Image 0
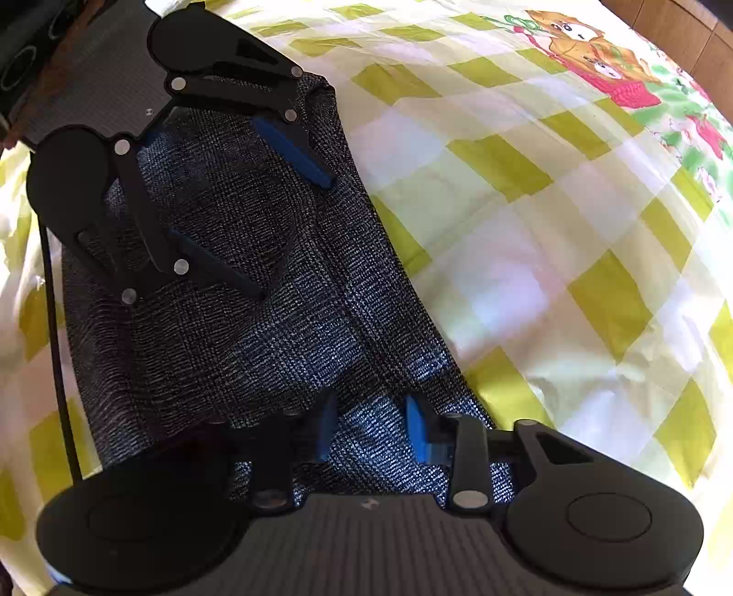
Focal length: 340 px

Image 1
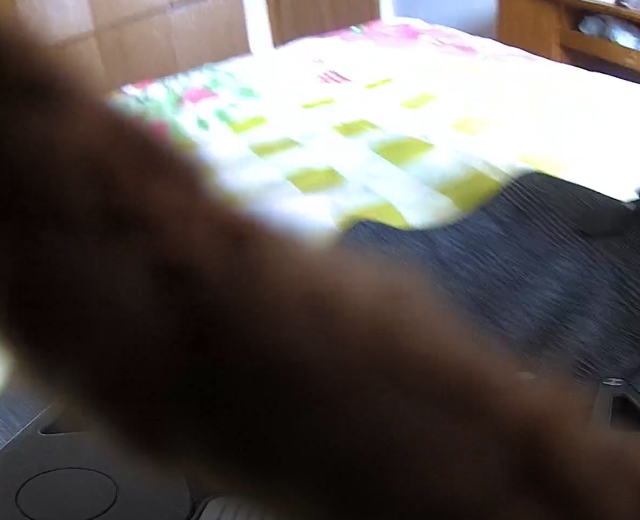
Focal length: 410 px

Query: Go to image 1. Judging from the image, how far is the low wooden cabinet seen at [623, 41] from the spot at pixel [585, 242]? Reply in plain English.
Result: I get 1.310 m.
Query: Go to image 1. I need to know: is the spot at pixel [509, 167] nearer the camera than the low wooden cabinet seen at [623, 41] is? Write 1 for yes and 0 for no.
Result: 1
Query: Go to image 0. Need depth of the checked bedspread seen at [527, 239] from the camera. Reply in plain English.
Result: Roughly 0.161 m.
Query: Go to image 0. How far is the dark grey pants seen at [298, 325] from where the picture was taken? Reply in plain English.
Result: I'd estimate 0.147 m.
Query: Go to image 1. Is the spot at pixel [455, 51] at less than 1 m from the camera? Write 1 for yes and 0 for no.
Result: 1
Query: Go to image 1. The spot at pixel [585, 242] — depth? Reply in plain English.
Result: I'd estimate 0.189 m.
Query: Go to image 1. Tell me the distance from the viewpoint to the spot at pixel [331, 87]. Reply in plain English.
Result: It's roughly 0.651 m from the lens.
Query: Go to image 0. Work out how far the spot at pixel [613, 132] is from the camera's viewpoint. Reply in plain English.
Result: Somewhere near 0.215 m.
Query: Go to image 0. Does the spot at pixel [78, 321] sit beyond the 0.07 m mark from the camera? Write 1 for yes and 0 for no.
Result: 1
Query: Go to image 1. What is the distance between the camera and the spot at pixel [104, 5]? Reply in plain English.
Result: It's 1.610 m away.
